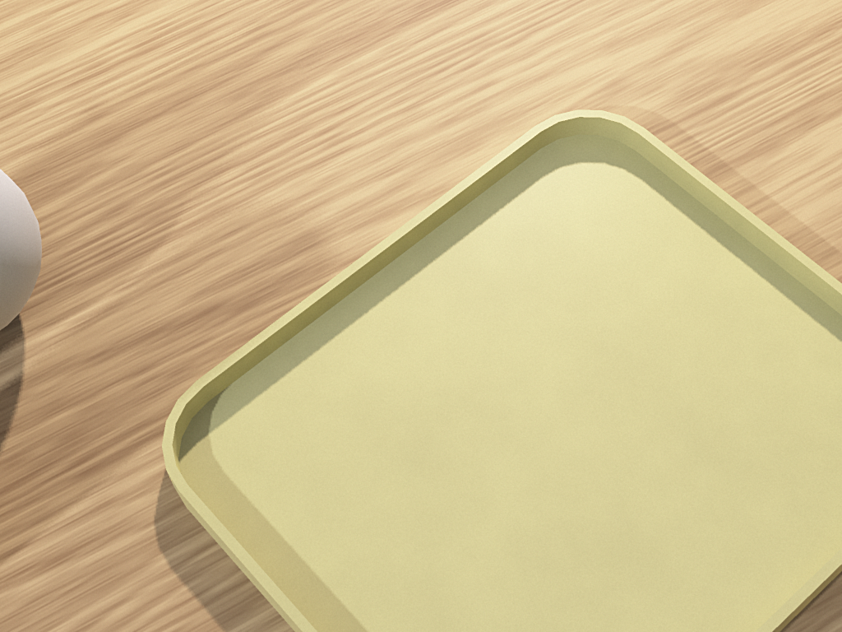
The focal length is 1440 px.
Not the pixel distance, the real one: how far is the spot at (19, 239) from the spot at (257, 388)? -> 0.095 m.
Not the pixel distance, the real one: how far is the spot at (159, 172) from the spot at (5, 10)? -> 0.114 m.
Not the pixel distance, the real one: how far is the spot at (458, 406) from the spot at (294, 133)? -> 0.138 m.
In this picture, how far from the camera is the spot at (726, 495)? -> 0.473 m.
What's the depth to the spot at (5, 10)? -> 0.604 m.
